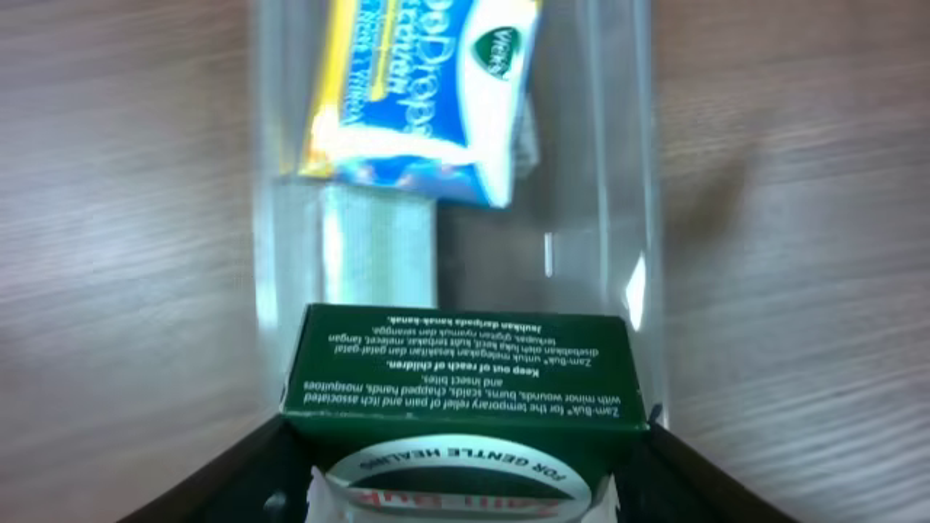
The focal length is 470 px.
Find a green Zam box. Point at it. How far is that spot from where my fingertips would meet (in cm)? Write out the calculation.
Where the fingertips would meet: at (462, 429), depth: about 9.5 cm
Green Zam box: at (467, 413), depth: about 7.8 cm
Ahead = object depth - fingertip depth = 7.8 - 9.5 = -1.7 cm
Right of the fingertips: about 0.1 cm
Down from the fingertips: about -0.9 cm
Distance = sqrt(ahead^2 + right^2 + down^2) = sqrt((-1.7)^2 + 0.1^2 + (-0.9)^2) = 1.9 cm
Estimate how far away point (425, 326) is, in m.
0.09
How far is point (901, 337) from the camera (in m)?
0.28
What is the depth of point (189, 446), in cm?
23.4
